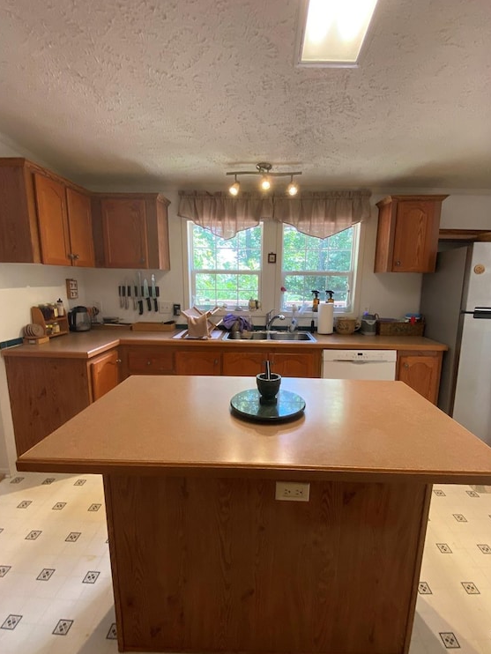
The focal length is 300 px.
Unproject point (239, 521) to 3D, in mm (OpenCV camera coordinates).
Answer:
(-20, 707, 1088)

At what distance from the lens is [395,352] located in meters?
2.58

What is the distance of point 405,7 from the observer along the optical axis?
1.05 m

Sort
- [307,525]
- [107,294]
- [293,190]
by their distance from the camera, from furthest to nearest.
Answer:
1. [107,294]
2. [293,190]
3. [307,525]

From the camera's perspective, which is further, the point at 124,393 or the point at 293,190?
the point at 293,190

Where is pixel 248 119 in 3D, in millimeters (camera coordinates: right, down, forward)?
(20, -1218, 1802)

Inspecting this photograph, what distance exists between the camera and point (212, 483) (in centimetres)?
107

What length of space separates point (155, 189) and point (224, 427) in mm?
2877

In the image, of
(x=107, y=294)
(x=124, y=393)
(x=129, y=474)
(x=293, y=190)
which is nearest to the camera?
(x=129, y=474)

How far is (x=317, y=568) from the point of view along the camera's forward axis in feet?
3.62

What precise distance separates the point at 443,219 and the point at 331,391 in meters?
2.63

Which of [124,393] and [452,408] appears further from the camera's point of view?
[452,408]

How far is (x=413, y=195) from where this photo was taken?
109 inches

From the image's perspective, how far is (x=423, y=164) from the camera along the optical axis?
241cm

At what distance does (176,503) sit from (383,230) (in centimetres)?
287

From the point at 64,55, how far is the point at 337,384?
6.35ft

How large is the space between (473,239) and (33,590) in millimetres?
4114

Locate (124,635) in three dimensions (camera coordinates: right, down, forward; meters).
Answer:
(-0.48, 1.23, 1.20)

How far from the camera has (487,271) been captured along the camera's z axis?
231cm

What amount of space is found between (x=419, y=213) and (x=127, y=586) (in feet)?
10.6

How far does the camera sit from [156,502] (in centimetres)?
109

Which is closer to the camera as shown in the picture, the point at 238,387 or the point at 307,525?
the point at 307,525

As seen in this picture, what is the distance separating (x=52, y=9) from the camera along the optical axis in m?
1.12
